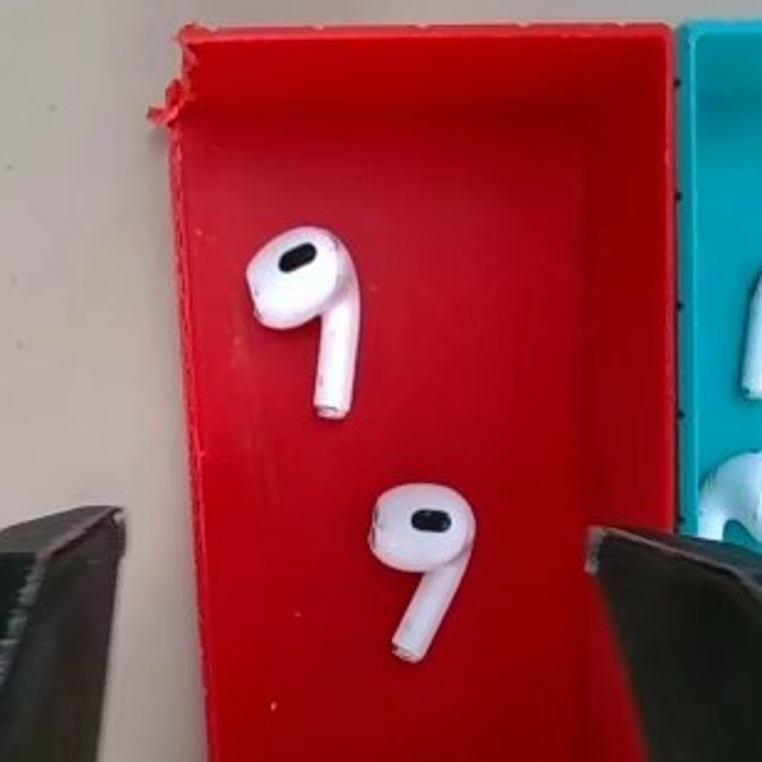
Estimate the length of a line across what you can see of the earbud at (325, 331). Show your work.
True size ≈ 2.7 cm
Endpoints: (279, 238), (352, 384)
Size in pixels = sqrt((352 - 279)^2 + (384 - 238)^2) = 163 px
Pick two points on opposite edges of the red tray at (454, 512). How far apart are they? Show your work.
True size ≈ 7.9 cm
Endpoints: (196, 514), (674, 511)
Size in pixels = sqrt((674 - 196)^2 + (514 - 511)^2) = 478 px
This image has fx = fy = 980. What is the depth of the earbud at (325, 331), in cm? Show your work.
Depth = focal length * true size / size in pixels = 980 * 2.7 / 163 = 16.2 cm
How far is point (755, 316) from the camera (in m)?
0.174
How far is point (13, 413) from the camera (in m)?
0.169
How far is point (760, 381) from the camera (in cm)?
17.3
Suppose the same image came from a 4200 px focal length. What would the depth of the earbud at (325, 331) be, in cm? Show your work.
Depth = focal length * true size / size in pixels = 4200 * 2.7 / 163 = 69.6 cm
